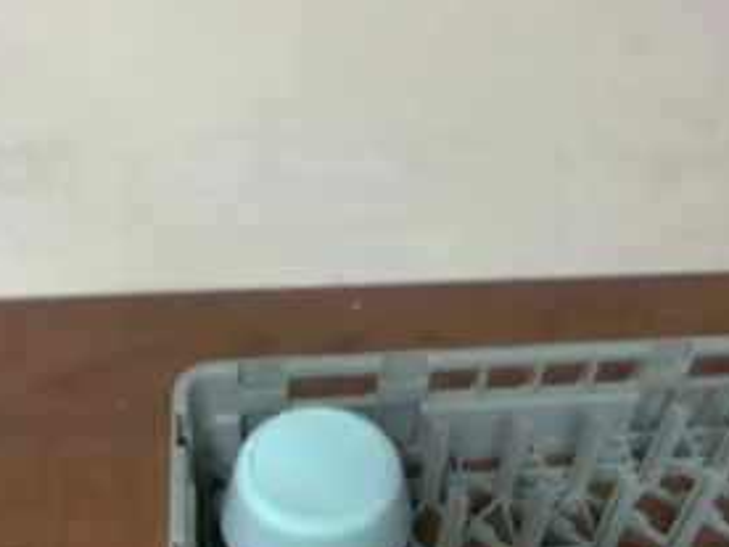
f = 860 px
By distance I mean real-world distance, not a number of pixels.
how far apart point (22,342) and point (587,368)

about 45.3 centimeters

how far apart point (534,99) and point (455,524)

about 34.5 centimeters

how far apart point (241,3) and point (550,241)

about 34.6 centimeters

Tell me the distance from the camera to point (534,99).

about 69.0 centimeters

Looking at this photo, is point (640,508) farther from the camera than point (22,342)? Return a boolean.

false

How much distance separates the camera from point (241,3)?

about 61.2 centimeters

distance camera point (455,524)

about 52.7 centimeters

Say which is nearer to the lens: point (587,368) or point (550,241).

point (587,368)

